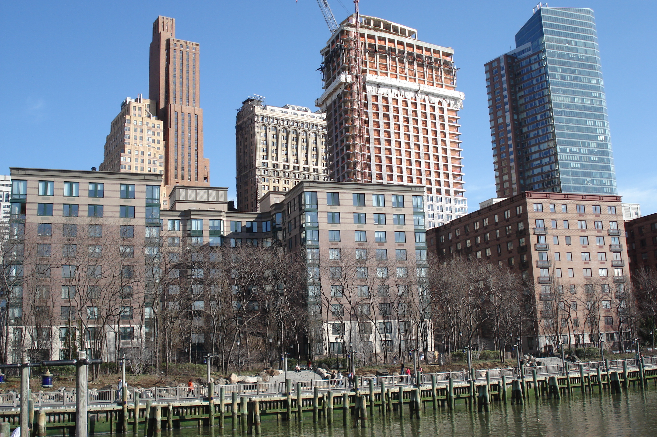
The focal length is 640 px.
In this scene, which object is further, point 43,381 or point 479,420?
point 479,420

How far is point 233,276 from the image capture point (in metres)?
77.8

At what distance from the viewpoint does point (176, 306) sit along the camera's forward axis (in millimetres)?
73688

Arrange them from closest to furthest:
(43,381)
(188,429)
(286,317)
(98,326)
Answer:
(43,381)
(188,429)
(98,326)
(286,317)

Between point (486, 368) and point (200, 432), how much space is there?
36.2m

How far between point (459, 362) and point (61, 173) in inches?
2126

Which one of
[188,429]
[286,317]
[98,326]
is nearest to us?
[188,429]

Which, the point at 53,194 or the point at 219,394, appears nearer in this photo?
the point at 219,394

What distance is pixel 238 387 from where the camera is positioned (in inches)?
2053

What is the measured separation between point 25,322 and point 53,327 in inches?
174

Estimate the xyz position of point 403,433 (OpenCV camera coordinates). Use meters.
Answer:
(5.34, 15.33, 45.34)

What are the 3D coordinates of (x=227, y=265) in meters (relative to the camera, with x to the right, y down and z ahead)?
(-11.90, 5.58, 75.06)

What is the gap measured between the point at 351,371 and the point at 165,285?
23.4 metres

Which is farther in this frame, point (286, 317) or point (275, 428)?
point (286, 317)

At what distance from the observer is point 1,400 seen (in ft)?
154

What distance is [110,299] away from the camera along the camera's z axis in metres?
65.6

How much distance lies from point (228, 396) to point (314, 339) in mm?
27380

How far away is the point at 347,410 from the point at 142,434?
16070mm

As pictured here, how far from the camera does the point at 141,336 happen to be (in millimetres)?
66438

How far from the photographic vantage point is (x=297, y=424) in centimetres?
4981

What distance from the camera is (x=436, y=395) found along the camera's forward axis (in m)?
56.9

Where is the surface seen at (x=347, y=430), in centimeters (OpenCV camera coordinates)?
(145, 1578, 4734)

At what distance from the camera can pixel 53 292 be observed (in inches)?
2904
